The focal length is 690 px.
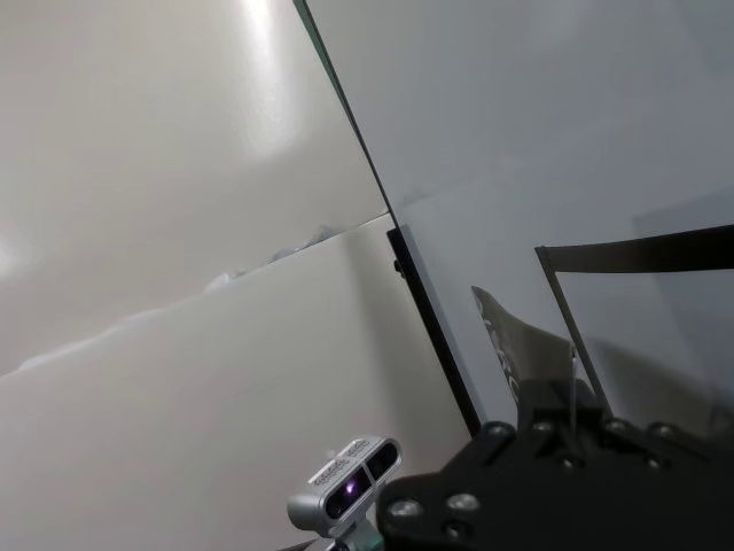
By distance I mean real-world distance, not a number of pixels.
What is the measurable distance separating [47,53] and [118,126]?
0.177m

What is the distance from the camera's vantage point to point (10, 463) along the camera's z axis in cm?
105.0

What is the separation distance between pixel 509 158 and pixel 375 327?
0.675m

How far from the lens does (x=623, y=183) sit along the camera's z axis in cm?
30.0

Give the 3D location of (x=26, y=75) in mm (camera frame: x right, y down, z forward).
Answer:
(-589, -352, 1176)

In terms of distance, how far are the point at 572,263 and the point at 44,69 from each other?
3.585 feet

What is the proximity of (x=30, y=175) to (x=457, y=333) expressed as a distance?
789mm

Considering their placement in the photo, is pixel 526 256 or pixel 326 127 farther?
pixel 326 127

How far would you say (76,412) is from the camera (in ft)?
3.480

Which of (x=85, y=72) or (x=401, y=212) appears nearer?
(x=401, y=212)

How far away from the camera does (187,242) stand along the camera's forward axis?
1149mm

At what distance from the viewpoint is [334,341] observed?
42.13 inches

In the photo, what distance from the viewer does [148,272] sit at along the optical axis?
1.144 meters

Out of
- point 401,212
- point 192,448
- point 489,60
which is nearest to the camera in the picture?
point 489,60

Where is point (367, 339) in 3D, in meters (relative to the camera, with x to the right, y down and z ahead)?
(-0.015, 0.084, 1.070)

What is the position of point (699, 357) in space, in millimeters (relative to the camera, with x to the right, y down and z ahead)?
(137, 31, 299)

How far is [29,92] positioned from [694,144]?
1.192 metres

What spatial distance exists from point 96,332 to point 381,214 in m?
0.500

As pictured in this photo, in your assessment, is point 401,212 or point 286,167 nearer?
point 401,212

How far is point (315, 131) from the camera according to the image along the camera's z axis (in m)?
1.171

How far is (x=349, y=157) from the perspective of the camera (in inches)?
45.93

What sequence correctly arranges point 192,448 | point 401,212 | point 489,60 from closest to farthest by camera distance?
point 489,60 < point 401,212 < point 192,448

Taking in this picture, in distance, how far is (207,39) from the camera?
1188 millimetres
